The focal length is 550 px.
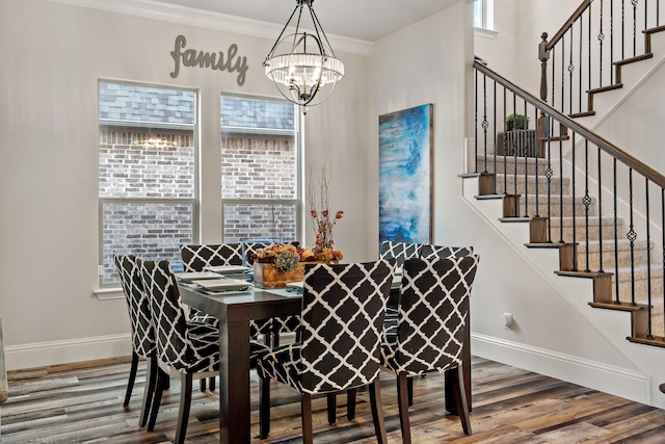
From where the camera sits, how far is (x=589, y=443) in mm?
2908

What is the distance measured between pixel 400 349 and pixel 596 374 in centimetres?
175

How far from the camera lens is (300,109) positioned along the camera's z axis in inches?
224

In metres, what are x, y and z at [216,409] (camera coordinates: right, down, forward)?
(-0.72, 1.16, 3.44)

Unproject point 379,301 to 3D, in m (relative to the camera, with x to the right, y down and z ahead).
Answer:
(0.22, 0.37, 2.62)

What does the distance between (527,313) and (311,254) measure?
1.95 meters

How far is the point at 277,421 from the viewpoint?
3.24 meters

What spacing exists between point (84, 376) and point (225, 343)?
2091 millimetres

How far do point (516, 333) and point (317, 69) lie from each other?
2542 mm

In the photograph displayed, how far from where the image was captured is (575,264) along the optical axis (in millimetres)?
3980

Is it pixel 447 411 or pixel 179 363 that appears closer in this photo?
pixel 179 363

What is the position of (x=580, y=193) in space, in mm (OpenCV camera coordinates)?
(2373, -269, 5312)

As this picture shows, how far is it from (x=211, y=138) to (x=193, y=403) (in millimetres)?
2523

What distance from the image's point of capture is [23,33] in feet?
14.3

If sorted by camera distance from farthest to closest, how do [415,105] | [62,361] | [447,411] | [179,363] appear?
[415,105], [62,361], [447,411], [179,363]

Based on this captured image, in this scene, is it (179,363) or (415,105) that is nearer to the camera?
(179,363)

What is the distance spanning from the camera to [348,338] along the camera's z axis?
2561 mm

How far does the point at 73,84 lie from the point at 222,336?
2.97m

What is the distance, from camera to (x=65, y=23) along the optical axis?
14.8 feet

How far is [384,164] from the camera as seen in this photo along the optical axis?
18.7ft

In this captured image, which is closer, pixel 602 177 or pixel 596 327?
pixel 596 327

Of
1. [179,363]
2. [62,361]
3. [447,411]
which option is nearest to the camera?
[179,363]

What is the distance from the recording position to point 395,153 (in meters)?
5.57
